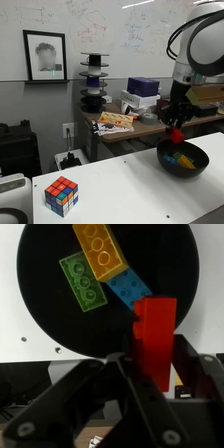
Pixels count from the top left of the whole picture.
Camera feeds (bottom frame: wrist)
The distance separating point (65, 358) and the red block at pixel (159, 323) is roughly 22 cm.
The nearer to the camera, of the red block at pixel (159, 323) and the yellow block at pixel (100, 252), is the red block.
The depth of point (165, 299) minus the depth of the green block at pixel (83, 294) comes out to -12 cm.
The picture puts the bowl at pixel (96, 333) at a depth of 28 cm.
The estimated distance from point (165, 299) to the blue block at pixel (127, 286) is 12 cm.
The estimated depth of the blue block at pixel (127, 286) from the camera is 26 cm.
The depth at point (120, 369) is 12 cm.
